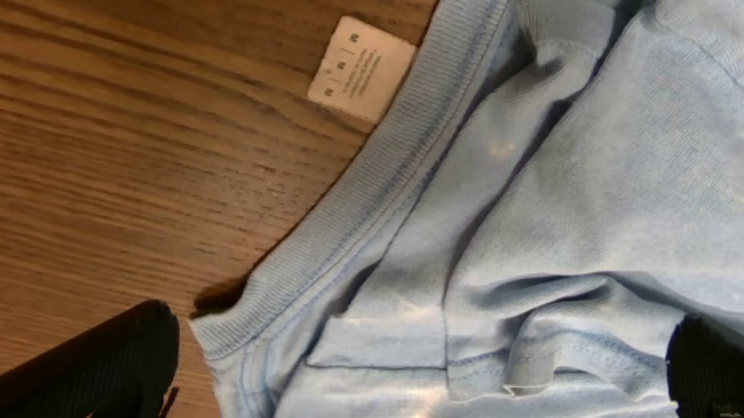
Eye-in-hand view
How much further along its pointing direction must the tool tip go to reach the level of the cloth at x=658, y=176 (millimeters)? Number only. 59
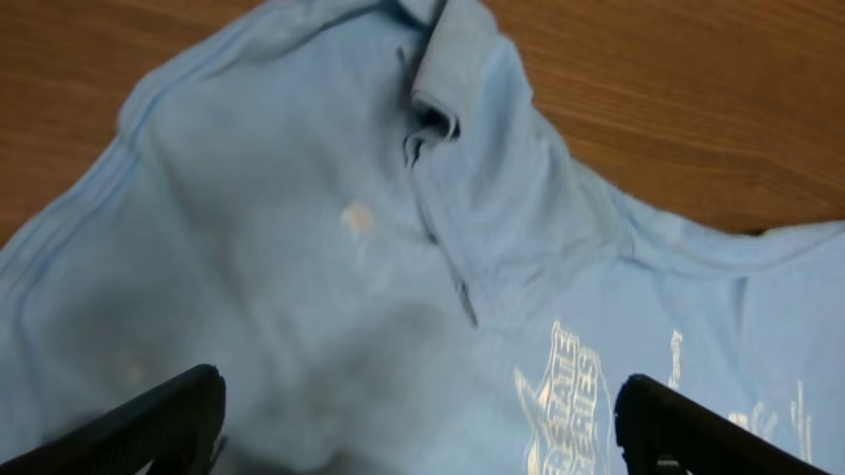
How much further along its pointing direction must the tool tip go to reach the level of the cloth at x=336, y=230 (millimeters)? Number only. 99
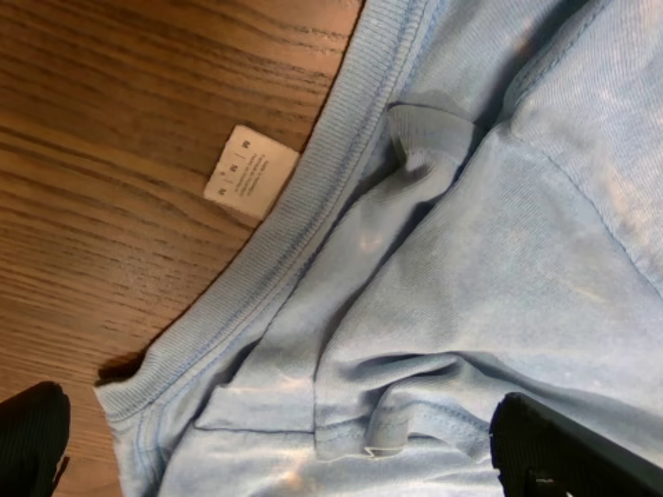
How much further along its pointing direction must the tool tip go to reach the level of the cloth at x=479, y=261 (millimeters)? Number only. 58
